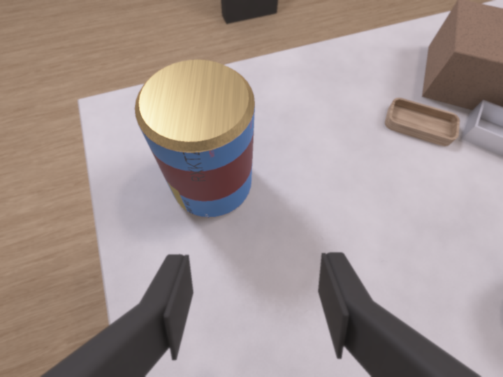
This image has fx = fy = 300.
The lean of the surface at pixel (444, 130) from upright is 90°.
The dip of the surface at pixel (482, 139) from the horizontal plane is 90°.
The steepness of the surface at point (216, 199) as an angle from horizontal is 90°.
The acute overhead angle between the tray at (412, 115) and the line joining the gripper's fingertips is 22°.
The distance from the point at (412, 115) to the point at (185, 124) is 26.0 cm.
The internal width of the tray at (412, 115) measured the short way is 3.2 cm.
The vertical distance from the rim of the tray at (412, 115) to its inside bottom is 0.9 cm.
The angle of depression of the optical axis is 63°.
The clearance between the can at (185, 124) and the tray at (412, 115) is 15.5 cm.
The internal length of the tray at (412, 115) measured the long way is 6.4 cm.
